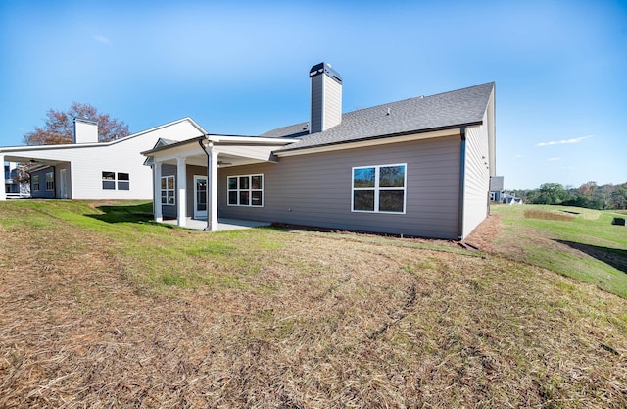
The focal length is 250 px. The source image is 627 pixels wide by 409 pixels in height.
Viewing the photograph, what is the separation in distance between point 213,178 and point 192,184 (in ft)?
19.9

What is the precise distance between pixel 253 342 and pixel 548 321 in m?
3.06

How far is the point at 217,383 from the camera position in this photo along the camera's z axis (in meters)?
1.66

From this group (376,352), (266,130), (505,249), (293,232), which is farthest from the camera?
(266,130)

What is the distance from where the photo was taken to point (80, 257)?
405cm

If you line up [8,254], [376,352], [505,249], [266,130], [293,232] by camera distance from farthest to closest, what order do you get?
[266,130]
[293,232]
[505,249]
[8,254]
[376,352]

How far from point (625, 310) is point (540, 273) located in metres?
1.09

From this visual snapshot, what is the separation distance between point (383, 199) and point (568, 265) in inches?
170

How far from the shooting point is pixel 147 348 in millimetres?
1987

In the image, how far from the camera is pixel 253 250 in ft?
17.4

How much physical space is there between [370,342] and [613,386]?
1682 millimetres

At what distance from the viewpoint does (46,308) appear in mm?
2502

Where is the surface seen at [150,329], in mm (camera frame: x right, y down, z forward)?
(-1465, 1118, 2275)

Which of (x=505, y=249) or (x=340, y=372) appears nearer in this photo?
(x=340, y=372)

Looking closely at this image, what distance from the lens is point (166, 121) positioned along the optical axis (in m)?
20.9

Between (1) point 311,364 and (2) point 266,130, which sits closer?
(1) point 311,364

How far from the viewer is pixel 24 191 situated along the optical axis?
36.1 metres

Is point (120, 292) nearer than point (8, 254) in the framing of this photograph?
Yes

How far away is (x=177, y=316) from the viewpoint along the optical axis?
2.53m

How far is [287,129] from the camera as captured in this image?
14.7 m

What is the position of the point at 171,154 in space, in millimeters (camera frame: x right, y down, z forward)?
(-5558, -1962, 9945)

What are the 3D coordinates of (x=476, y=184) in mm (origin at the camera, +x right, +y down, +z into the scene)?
(6324, -760, 9820)

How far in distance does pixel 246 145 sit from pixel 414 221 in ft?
20.6
